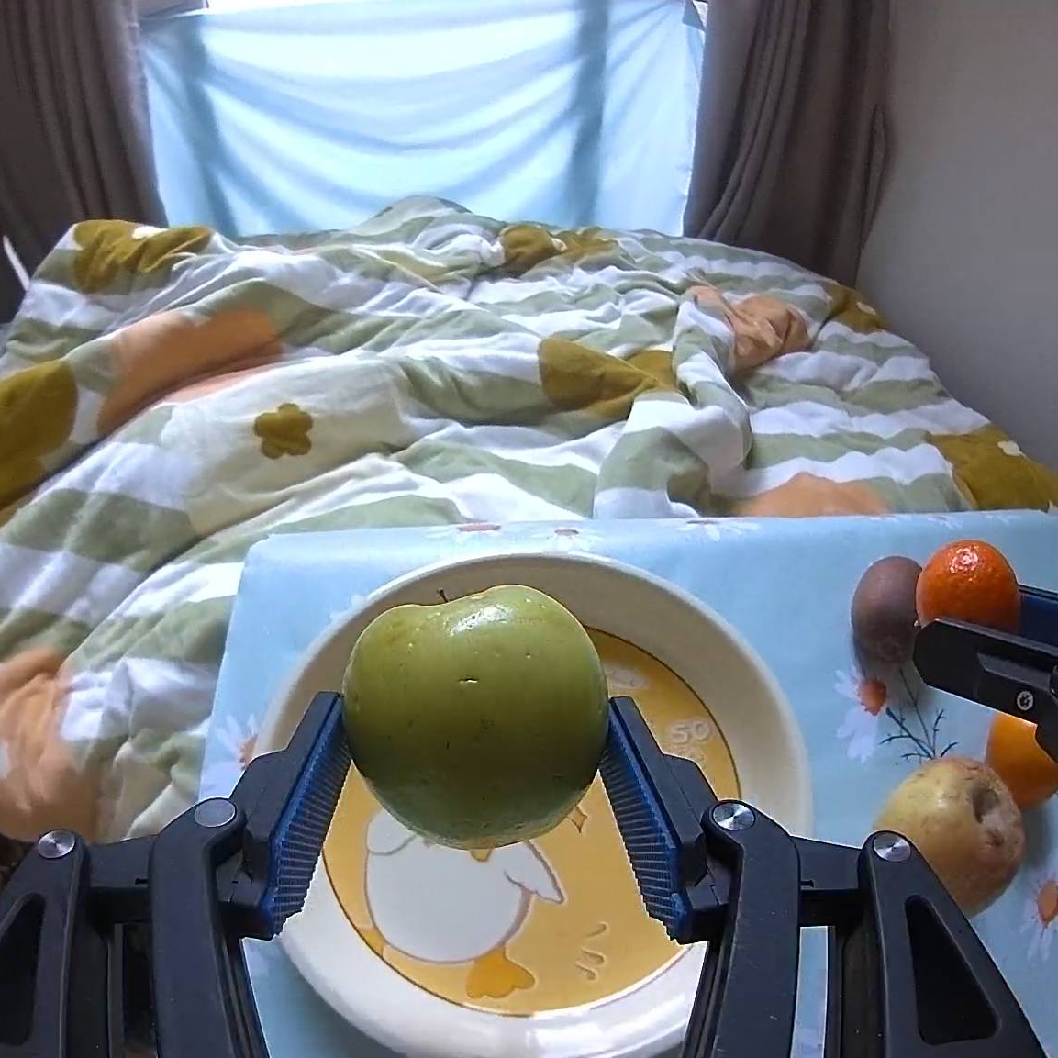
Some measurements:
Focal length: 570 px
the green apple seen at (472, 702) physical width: 5.0 centimetres
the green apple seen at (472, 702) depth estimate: 9.4 centimetres
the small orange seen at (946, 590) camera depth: 11.2 centimetres
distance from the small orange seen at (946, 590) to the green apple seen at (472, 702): 12.9 centimetres
